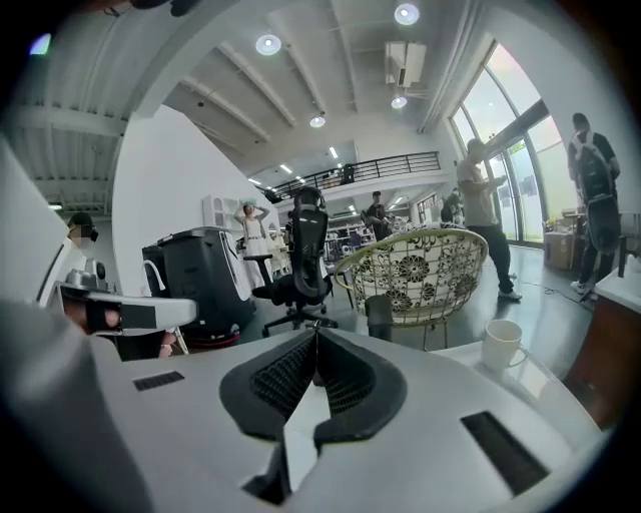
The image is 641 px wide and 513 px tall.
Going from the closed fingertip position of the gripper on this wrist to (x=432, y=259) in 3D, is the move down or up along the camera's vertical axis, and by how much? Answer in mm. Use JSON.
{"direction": "up", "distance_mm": 44}

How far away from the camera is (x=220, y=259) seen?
4.074 ft

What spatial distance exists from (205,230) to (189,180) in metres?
1.82

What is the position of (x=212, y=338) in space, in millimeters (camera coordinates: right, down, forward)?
(-883, 698, 1023)

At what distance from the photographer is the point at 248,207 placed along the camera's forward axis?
90.40 inches

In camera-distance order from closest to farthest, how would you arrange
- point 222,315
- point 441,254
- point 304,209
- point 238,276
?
1. point 441,254
2. point 304,209
3. point 222,315
4. point 238,276

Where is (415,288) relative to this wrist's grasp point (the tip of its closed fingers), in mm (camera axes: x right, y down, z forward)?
(254, 31, 236)

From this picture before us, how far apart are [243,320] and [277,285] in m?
0.72

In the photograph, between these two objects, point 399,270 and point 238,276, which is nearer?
point 399,270

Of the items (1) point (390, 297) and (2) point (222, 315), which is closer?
(1) point (390, 297)

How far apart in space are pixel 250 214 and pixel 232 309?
5.315 feet

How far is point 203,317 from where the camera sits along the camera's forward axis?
1039 mm

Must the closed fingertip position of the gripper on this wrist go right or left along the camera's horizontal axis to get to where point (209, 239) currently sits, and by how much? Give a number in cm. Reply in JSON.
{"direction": "left", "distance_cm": 92.7}

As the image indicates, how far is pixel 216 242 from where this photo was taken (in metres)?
1.21

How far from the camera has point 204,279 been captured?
3.466 ft

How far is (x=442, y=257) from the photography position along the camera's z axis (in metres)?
0.29

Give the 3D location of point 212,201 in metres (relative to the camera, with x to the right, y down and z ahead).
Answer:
(-1.829, -0.923, 2.240)

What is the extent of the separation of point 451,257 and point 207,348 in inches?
64.65

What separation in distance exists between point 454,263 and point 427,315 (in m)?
0.19

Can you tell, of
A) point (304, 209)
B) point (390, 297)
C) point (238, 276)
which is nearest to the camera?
point (390, 297)

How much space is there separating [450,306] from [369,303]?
349 millimetres

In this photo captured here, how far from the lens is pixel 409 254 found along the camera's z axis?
31.0 centimetres

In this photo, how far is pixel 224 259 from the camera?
128.7 cm

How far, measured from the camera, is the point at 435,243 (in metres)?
0.28

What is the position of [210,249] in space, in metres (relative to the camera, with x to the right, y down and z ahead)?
(-0.922, -0.043, 1.142)

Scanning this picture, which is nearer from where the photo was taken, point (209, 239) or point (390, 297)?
point (390, 297)

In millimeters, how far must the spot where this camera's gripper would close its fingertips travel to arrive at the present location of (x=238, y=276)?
1597
